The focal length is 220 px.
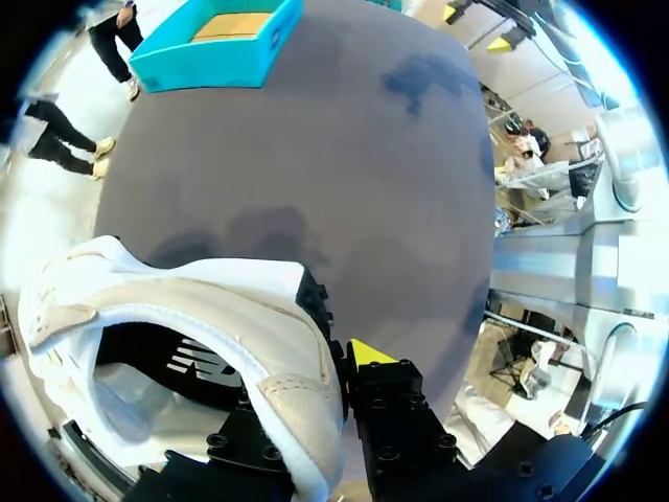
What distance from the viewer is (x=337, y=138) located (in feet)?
1.251

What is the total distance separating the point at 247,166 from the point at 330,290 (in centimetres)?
26.6

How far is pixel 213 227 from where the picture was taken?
13.32 inches

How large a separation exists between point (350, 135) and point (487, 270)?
0.472 m

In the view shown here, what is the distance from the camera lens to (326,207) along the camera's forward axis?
1.251ft

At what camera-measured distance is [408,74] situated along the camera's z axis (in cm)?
41.6

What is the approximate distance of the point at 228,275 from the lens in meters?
0.107

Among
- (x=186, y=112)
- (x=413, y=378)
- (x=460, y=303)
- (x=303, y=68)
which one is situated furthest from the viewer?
(x=460, y=303)

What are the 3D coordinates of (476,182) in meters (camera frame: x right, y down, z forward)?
(0.373, -0.192, 0.465)

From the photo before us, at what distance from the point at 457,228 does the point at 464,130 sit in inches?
11.64

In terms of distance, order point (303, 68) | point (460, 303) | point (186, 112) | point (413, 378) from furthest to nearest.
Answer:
point (460, 303), point (303, 68), point (186, 112), point (413, 378)

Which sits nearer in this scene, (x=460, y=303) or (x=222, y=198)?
(x=222, y=198)

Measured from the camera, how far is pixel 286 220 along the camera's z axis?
1.204 feet

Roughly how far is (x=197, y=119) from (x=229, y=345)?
459 millimetres

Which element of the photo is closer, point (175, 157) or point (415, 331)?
point (175, 157)

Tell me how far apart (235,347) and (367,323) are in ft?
1.214

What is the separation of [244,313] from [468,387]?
1.377 metres

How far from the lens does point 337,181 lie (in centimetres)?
38.4

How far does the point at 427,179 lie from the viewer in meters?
0.428

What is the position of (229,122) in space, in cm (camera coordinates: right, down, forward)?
(-19.7, -25.5, 33.3)

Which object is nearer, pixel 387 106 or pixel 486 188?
pixel 387 106

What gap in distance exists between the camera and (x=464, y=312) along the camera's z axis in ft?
1.522

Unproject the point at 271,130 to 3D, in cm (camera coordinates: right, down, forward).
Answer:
(-11.4, -23.5, 35.3)
